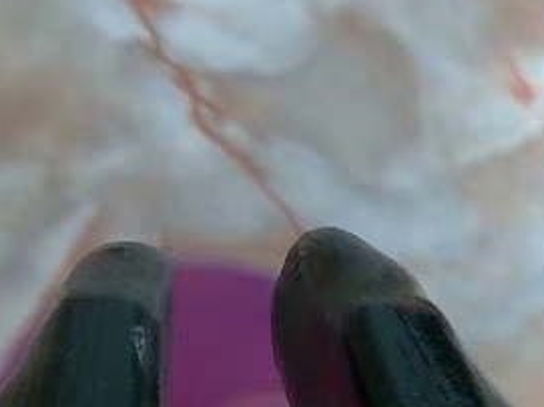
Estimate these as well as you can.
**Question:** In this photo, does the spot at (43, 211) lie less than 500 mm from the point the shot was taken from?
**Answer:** yes

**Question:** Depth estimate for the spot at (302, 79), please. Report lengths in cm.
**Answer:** 28.3

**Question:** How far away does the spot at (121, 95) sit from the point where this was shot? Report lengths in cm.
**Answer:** 27.6

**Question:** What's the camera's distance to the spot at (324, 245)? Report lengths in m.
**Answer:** 0.100

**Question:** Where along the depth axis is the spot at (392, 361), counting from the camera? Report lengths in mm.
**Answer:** 69

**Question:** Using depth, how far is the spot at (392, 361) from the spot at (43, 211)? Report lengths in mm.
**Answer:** 198

